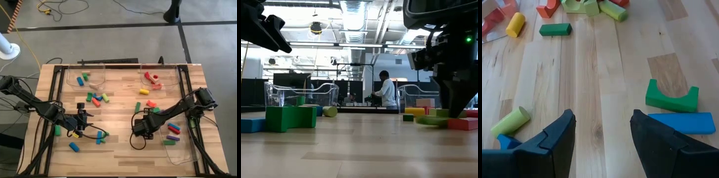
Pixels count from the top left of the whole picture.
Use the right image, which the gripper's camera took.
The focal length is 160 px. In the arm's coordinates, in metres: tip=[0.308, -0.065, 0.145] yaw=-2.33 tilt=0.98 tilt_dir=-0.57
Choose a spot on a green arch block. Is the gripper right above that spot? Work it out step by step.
Green arch block: pixel (670, 103)
Spot straight below the gripper: (622, 158)
Gap right in the picture ~ 0.071 m
Gap up in the picture ~ 0.058 m
Picture right, in the arm's axes = (cos(yaw), sin(yaw)) = (cos(-2.33), sin(-2.33)) = (-0.688, -0.725)
Picture up, in the arm's axes = (-sin(yaw), cos(yaw)) = (0.725, -0.688)
Move = gap right * picture right + gap up * picture up = 0.071 * (-0.688, -0.725) + 0.058 * (0.725, -0.688) = (-0.007, -0.091) m
New position = tip + move = (0.308, -0.065) + (-0.007, -0.091) = (0.301, -0.156) m
Distance to move = sqrt((-0.007)**2 + (-0.091)**2) = 0.091 m
Lined up (within 0.02 m)? 0.091 >= 0.02, so no
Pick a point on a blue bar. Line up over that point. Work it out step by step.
Blue bar: pixel (682, 122)
Spot straight below the gripper: (622, 158)
Gap right in the picture ~ 0.082 m
Gap up in the picture ~ 0.035 m
Picture right, in the arm's axes = (cos(yaw), sin(yaw)) = (cos(-2.33), sin(-2.33)) = (-0.688, -0.725)
Picture up, in the arm's axes = (-sin(yaw), cos(yaw)) = (0.725, -0.688)
Move = gap right * picture right + gap up * picture up = 0.082 * (-0.688, -0.725) + 0.035 * (0.725, -0.688) = (-0.031, -0.084) m
New position = tip + move = (0.308, -0.065) + (-0.031, -0.084) = (0.277, -0.149) m
Distance to move = sqrt((-0.031)**2 + (-0.084)**2) = 0.090 m
Lined up before the move (within 0.02 m)? 0.090 >= 0.02, so no
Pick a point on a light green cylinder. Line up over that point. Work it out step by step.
Light green cylinder: pixel (510, 121)
Spot straight below the gripper: (622, 158)
Gap right in the picture ~ -0.175 m
Gap up in the picture ~ 0.062 m
Picture right, in the arm's axes = (cos(yaw), sin(yaw)) = (cos(-2.33), sin(-2.33)) = (-0.688, -0.725)
Picture up, in the arm's axes = (-sin(yaw), cos(yaw)) = (0.725, -0.688)
Move = gap right * picture right + gap up * picture up = -0.175 * (-0.688, -0.725) + 0.062 * (0.725, -0.688) = (0.165, 0.084) m
New position = tip + move = (0.308, -0.065) + (0.165, 0.084) = (0.473, 0.019) m
Distance to move = sqrt(0.165**2 + 0.084**2) = 0.185 m
Lined up before the move (within 0.02 m)? 0.185 >= 0.02, so no
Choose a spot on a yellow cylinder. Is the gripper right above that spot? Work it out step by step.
Yellow cylinder: pixel (515, 24)
Spot straight below the gripper: (622, 158)
Gap right in the picture ~ -0.223 m
Gap up in the picture ~ 0.321 m
Picture right, in the arm's axes = (cos(yaw), sin(yaw)) = (cos(-2.33), sin(-2.33)) = (-0.688, -0.725)
Picture up, in the arm's axes = (-sin(yaw), cos(yaw)) = (0.725, -0.688)
Move = gap right * picture right + gap up * picture up = -0.223 * (-0.688, -0.725) + 0.321 * (0.725, -0.688) = (0.386, -0.059) m
New position = tip + move = (0.308, -0.065) + (0.386, -0.059) = (0.694, -0.124) m
Distance to move = sqrt(0.386**2 + (-0.059)**2) = 0.390 m
Lined up (within 0.02 m)? 0.390 >= 0.02, so no
